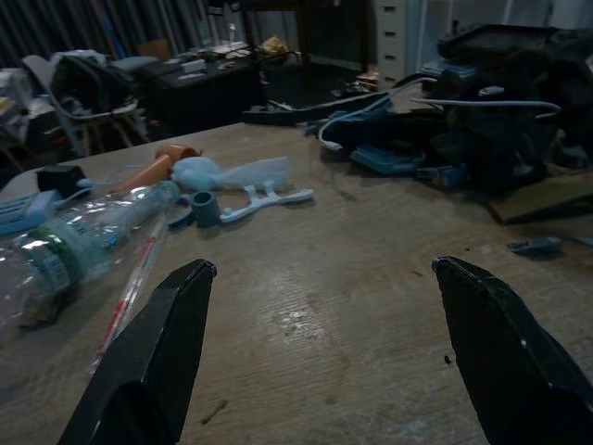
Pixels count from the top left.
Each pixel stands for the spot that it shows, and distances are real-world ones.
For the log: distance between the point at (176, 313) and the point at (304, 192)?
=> ~33.6 cm
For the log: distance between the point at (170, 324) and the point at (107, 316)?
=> ~27.5 cm
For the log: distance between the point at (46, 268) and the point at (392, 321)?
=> ~27.4 cm
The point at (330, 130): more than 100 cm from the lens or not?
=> no
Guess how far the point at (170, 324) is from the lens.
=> ~7.6 cm
